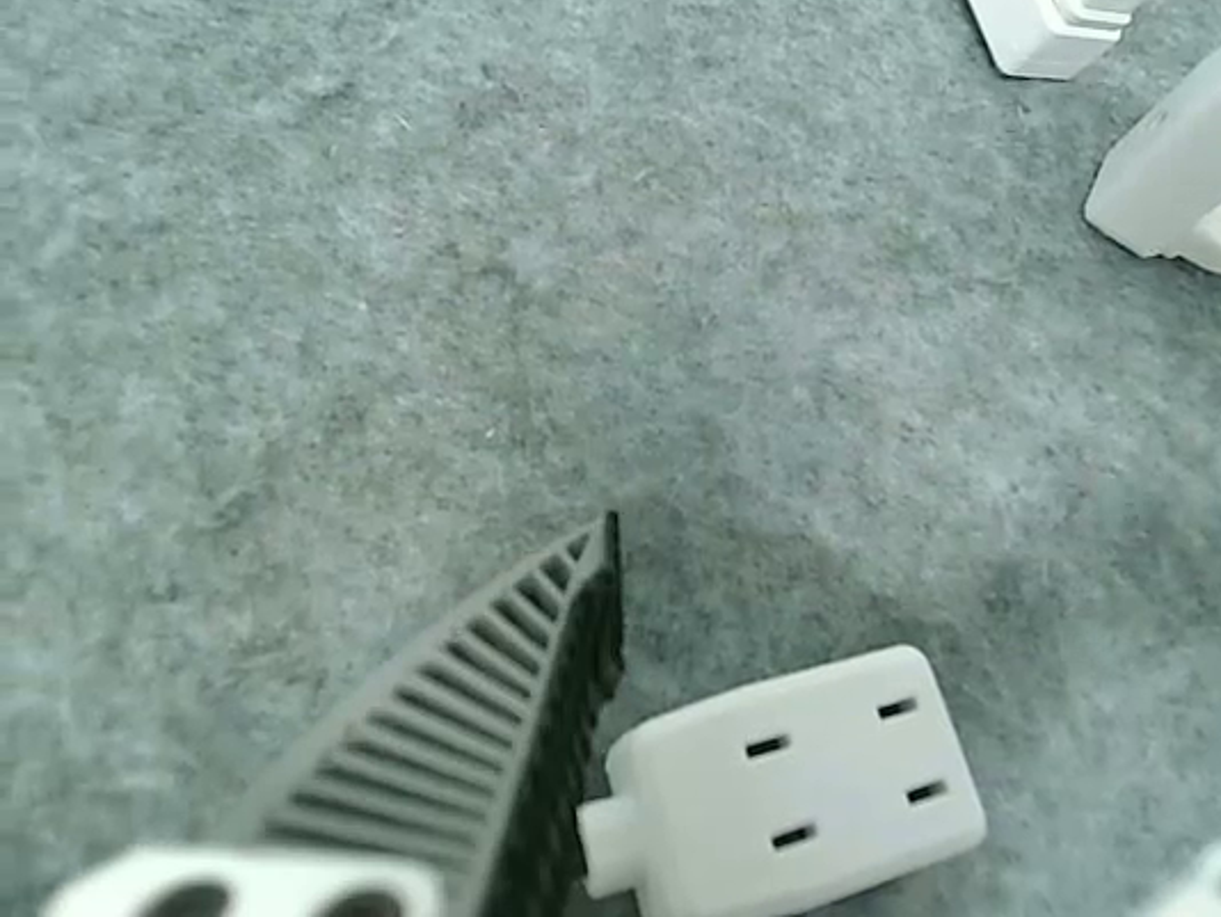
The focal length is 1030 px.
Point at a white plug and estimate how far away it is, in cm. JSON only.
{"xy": [780, 796], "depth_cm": 14.2}
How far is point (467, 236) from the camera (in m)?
0.19
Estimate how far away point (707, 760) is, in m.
0.14
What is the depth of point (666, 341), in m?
0.19
